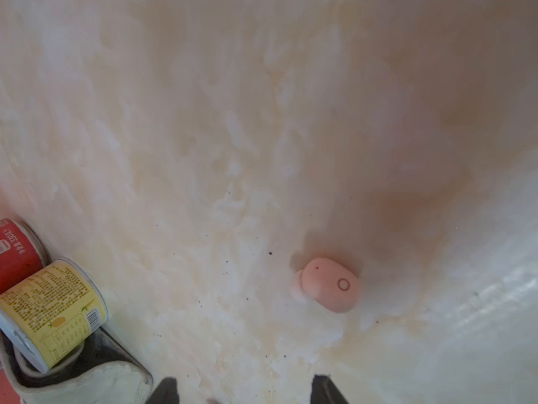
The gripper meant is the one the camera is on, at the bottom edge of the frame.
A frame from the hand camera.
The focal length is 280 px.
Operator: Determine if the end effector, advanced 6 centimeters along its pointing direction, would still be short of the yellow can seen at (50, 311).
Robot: Yes.
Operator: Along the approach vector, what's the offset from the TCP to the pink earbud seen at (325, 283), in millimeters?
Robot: 28 millimeters.
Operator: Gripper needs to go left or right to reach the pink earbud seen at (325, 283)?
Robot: Right.
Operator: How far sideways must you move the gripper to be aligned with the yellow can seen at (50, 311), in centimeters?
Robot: 16.0 centimeters to the left.
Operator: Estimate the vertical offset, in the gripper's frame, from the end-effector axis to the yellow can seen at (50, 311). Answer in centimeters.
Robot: 7.0 centimeters down.
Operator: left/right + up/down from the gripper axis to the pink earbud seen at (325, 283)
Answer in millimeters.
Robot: 32 millimeters to the right / 23 millimeters up.
